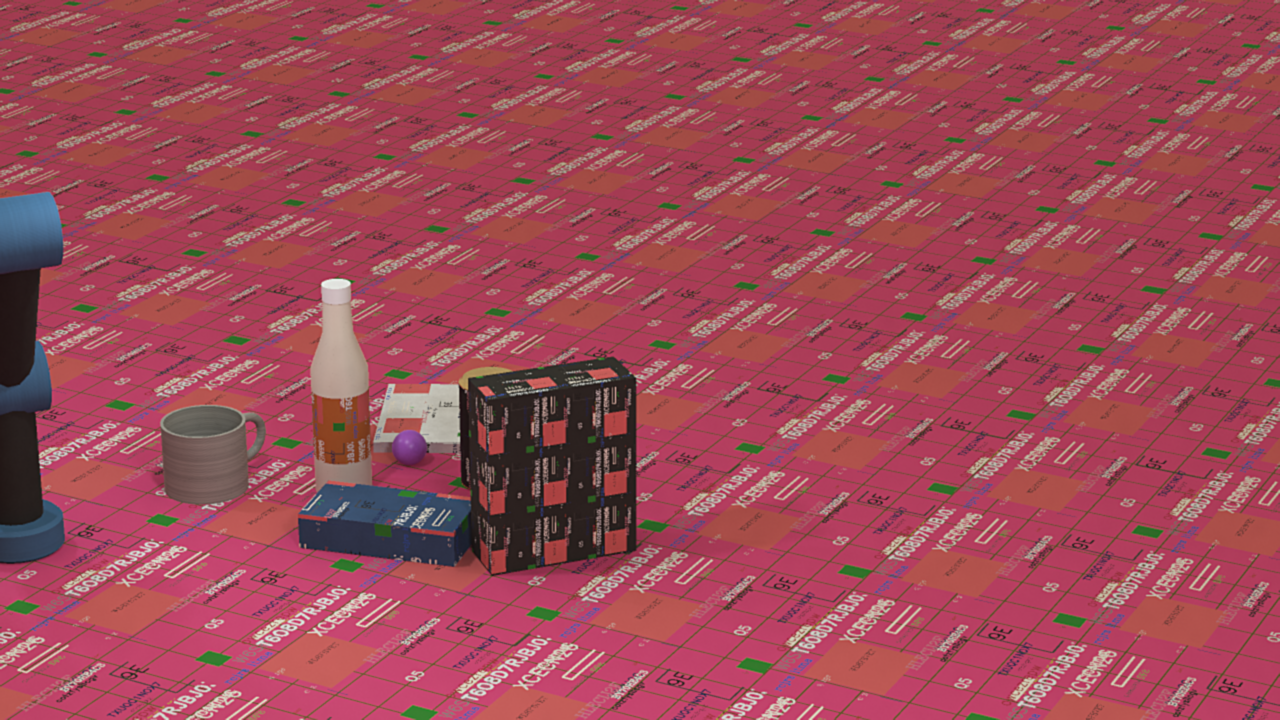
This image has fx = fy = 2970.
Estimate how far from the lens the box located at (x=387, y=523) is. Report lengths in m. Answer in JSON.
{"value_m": 2.98}
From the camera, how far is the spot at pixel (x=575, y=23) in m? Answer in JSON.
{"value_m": 4.87}
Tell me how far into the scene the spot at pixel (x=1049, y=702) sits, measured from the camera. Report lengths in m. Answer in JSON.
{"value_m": 2.72}
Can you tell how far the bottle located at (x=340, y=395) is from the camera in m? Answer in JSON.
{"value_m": 3.09}
